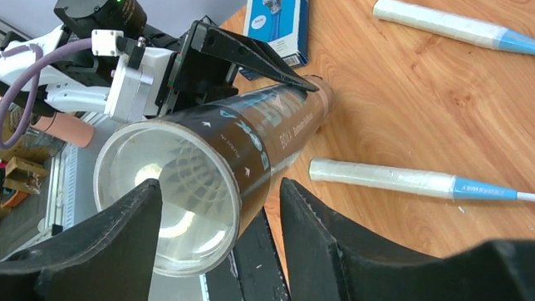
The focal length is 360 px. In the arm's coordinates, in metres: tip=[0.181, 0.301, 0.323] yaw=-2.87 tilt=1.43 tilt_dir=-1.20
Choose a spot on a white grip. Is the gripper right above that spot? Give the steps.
White grip: pixel (478, 32)
Going straight down, the gripper lands at: (214, 190)
Offset right in the picture ≈ 0.150 m
Offset up in the picture ≈ 0.242 m
Picture right, in the arm's axes = (cos(yaw), sin(yaw)) = (cos(-2.87), sin(-2.87)) = (-0.963, -0.268)
Picture up, in the arm's axes = (-sin(yaw), cos(yaw)) = (0.268, -0.963)
Move = offset right · picture right + offset up · picture up = 0.150 · (-0.963, -0.268) + 0.242 · (0.268, -0.963) = (-0.080, -0.273) m
Goal = tip + move = (0.181, 0.301) + (-0.080, -0.273) = (0.101, 0.028) m
Distance to move = √((-0.080)² + (-0.273)²) = 0.284 m
Lined up (within 0.02 m)? 0.284 ≥ 0.02, so no
